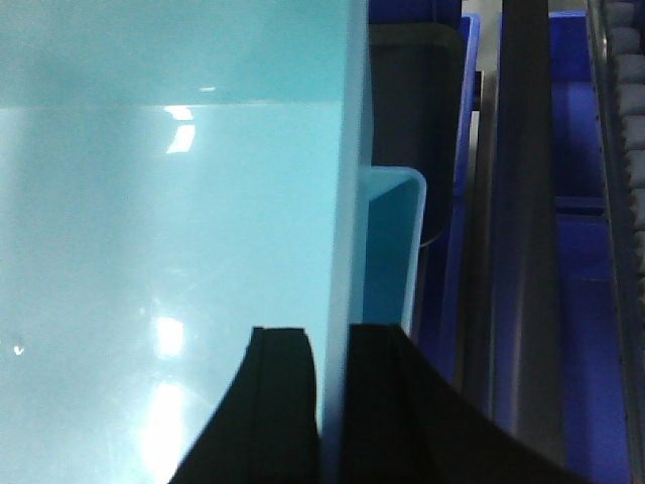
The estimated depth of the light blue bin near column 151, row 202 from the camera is 21 centimeters.
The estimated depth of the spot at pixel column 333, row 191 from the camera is 21 centimeters.
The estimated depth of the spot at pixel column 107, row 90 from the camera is 23 centimeters.
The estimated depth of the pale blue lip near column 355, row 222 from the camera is 11 centimeters.
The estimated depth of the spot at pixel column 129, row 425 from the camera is 20 centimeters.
